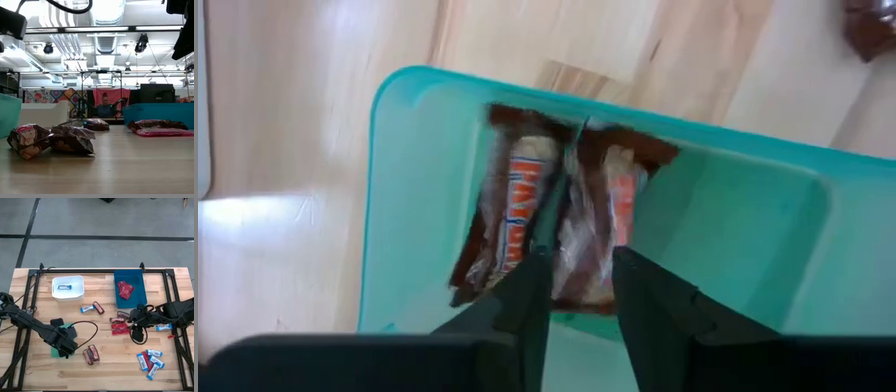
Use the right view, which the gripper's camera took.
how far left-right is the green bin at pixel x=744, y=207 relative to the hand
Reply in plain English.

The left/right gap between the gripper fingers and the green bin at pixel x=744, y=207 measures 8.0 centimetres to the right.

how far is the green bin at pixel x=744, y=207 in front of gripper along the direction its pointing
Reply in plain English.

Depth-wise, along the approach, the green bin at pixel x=744, y=207 lies in front of the fingers by 5.5 centimetres.

